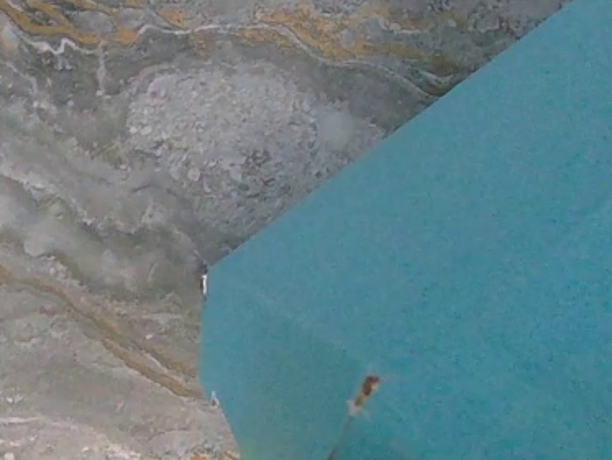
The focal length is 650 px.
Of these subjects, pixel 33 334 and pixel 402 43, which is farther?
pixel 402 43

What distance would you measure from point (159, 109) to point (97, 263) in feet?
0.163

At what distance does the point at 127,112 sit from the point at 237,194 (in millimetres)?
41

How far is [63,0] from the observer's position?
0.600 feet

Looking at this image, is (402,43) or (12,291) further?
(402,43)

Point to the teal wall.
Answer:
(540,319)

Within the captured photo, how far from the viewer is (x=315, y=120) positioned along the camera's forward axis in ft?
0.678

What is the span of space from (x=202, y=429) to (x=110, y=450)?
0.095 ft

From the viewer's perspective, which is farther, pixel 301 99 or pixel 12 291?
pixel 301 99

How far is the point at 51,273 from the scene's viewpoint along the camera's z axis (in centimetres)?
18.7

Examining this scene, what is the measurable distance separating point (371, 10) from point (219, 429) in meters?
0.143

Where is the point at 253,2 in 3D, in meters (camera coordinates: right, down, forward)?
(-0.016, -0.069, 0.199)

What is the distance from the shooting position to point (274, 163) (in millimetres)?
204

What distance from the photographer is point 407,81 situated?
0.215 meters

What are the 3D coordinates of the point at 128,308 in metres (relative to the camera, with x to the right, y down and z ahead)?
(-0.054, 0.024, 0.194)

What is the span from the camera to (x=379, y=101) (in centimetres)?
21.2

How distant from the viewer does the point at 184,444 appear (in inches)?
7.92

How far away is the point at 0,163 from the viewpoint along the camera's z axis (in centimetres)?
18.1
